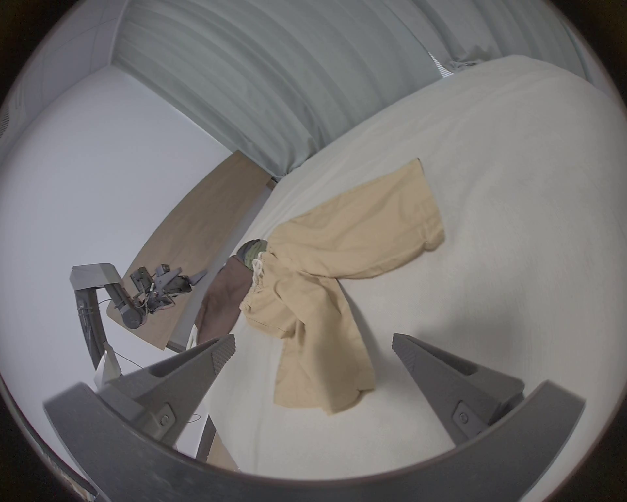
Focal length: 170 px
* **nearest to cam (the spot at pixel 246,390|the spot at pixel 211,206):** spot at pixel 246,390
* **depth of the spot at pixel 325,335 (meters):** 0.165
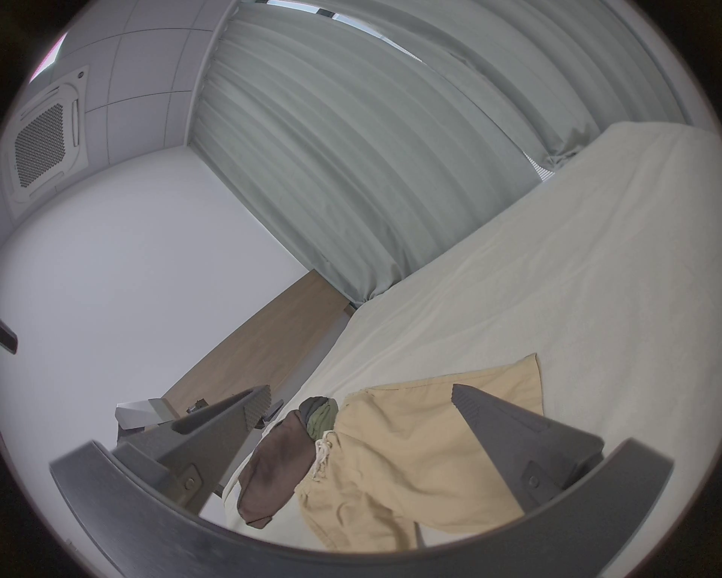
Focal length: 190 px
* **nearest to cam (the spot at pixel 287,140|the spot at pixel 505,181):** spot at pixel 505,181
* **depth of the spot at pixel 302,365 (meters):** 1.118
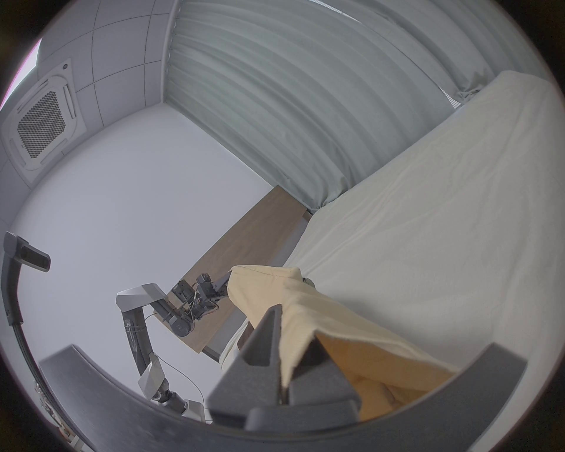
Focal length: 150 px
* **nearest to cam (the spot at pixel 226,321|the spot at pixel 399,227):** spot at pixel 399,227
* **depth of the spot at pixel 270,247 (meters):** 1.207
